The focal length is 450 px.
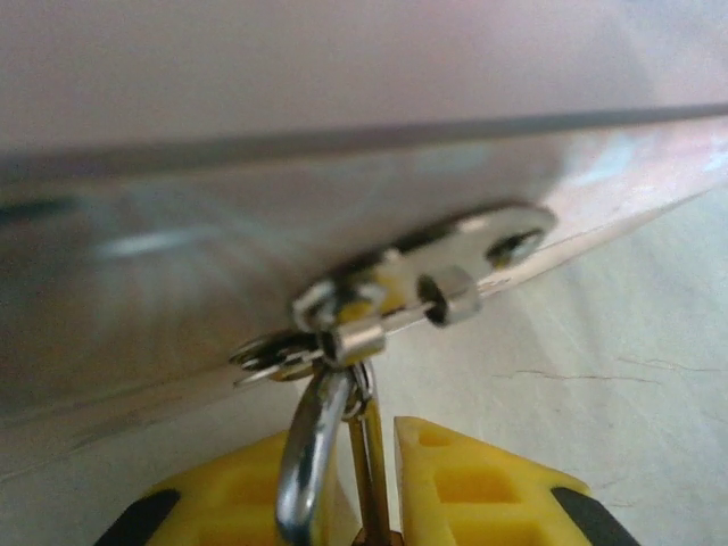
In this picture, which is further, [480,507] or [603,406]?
[603,406]

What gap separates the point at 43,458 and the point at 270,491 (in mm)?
40

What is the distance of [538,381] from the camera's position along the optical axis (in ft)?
0.427

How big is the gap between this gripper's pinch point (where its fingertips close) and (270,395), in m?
0.022

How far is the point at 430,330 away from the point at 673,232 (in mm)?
147

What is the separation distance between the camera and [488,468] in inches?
2.76

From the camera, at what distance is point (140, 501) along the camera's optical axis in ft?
0.200

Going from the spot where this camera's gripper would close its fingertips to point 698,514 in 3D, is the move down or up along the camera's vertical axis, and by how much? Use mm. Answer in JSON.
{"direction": "down", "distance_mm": 38}

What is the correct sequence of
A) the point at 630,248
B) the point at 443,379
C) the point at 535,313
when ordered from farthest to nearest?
1. the point at 630,248
2. the point at 535,313
3. the point at 443,379

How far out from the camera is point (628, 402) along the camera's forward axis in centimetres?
14.2

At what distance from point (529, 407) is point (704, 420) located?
0.260ft

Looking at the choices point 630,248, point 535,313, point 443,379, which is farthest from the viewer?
point 630,248

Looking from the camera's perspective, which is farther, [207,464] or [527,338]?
[527,338]

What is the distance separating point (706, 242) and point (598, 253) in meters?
0.081

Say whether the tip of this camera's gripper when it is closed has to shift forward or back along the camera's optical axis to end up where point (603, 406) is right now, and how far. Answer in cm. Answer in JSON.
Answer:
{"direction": "forward", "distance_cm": 4.4}

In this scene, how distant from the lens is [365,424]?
3.18 inches

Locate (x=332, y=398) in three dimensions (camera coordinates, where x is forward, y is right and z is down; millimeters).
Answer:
(61, -3, 17)

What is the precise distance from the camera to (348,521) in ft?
0.310

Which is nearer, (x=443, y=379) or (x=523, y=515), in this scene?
(x=523, y=515)

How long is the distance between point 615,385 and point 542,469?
93mm

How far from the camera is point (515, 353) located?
131mm

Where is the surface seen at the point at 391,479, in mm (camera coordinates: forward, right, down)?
(101, 8, 46)

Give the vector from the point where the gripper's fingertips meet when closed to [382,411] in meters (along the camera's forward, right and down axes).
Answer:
(0.014, 0.005, -0.003)

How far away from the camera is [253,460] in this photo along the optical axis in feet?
0.237

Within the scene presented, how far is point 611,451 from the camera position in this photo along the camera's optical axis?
0.131m

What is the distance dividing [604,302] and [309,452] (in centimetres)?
13.8

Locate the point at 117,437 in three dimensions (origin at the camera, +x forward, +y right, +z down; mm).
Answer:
(82, -44, 30)
